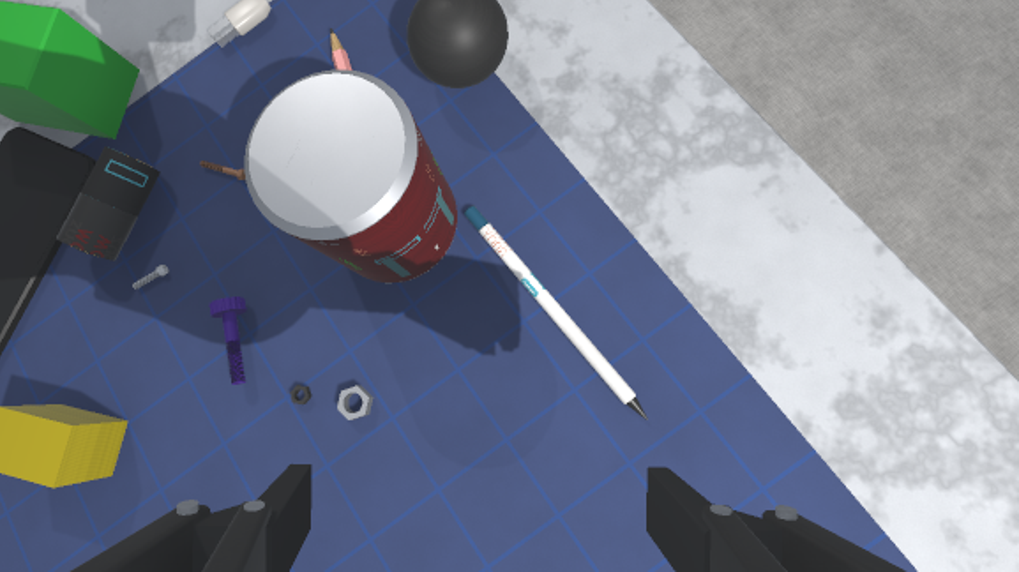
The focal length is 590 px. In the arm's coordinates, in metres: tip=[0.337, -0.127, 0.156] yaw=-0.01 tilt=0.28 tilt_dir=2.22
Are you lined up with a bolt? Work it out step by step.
Bolt: pixel (232, 332)
Going straight down, the gripper lands at: (512, 447)
Error right in the picture ≈ -0.156 m
Error up in the picture ≈ 0.058 m
Picture right, in the arm's axes = (cos(yaw), sin(yaw)) = (cos(-0.01), sin(-0.01)) = (1.000, -0.010)
Picture up, in the arm's axes = (-sin(yaw), cos(yaw)) = (0.010, 1.000)
Move = error right · picture right + error up · picture up = -0.156 · (1.000, -0.010) + 0.058 · (0.010, 1.000) = (-0.155, 0.060) m
New position = tip + move = (0.337, -0.127) + (-0.155, 0.060) = (0.182, -0.067) m
Length of the move = √((-0.155)² + 0.060²) = 0.166 m
Lined up (within 0.02 m)? 0.166 ≥ 0.02, so no
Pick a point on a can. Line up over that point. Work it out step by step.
Can: pixel (352, 175)
Going straight down, the gripper lands at: (512, 447)
Error right in the picture ≈ -0.055 m
Error up in the picture ≈ 0.111 m
Picture right, in the arm's axes = (cos(yaw), sin(yaw)) = (cos(-0.01), sin(-0.01)) = (1.000, -0.010)
Picture up, in the arm's axes = (-sin(yaw), cos(yaw)) = (0.010, 1.000)
Move = error right · picture right + error up · picture up = -0.055 · (1.000, -0.010) + 0.111 · (0.010, 1.000) = (-0.054, 0.112) m
New position = tip + move = (0.337, -0.127) + (-0.054, 0.112) = (0.283, -0.015) m
Length of the move = √((-0.054)² + 0.112²) = 0.124 m
Lined up before moving (within 0.02 m)? 0.124 ≥ 0.02, so no
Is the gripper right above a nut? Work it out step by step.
Nut: pixel (345, 399)
Going straight down, the gripper lands at: (512, 447)
Error right in the picture ≈ -0.090 m
Error up in the picture ≈ 0.023 m
Picture right, in the arm's axes = (cos(yaw), sin(yaw)) = (cos(-0.01), sin(-0.01)) = (1.000, -0.010)
Picture up, in the arm's axes = (-sin(yaw), cos(yaw)) = (0.010, 1.000)
Move = error right · picture right + error up · picture up = -0.090 · (1.000, -0.010) + 0.023 · (0.010, 1.000) = (-0.090, 0.024) m
New position = tip + move = (0.337, -0.127) + (-0.090, 0.024) = (0.247, -0.103) m
Length of the move = √((-0.090)² + 0.024²) = 0.093 m
Lined up (within 0.02 m)? 0.093 ≥ 0.02, so no
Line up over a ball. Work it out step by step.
Ball: pixel (458, 34)
Going straight down, the gripper lands at: (512, 447)
Error right in the picture ≈ -0.023 m
Error up in the picture ≈ 0.208 m
Picture right, in the arm's axes = (cos(yaw), sin(yaw)) = (cos(-0.01), sin(-0.01)) = (1.000, -0.010)
Picture up, in the arm's axes = (-sin(yaw), cos(yaw)) = (0.010, 1.000)
Move = error right · picture right + error up · picture up = -0.023 · (1.000, -0.010) + 0.208 · (0.010, 1.000) = (-0.021, 0.208) m
New position = tip + move = (0.337, -0.127) + (-0.021, 0.208) = (0.316, 0.081) m
Length of the move = √((-0.021)² + 0.208²) = 0.209 m
Lined up before moving (within 0.02 m)? 0.209 ≥ 0.02, so no
